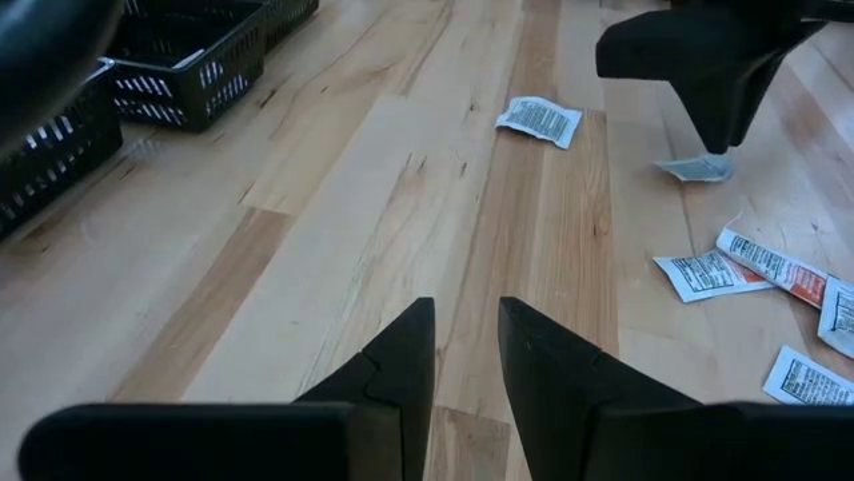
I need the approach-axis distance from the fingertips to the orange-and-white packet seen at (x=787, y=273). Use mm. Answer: 115 mm
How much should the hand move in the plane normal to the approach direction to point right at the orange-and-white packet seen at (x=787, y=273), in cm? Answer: Right 18.2 cm, down 3.7 cm
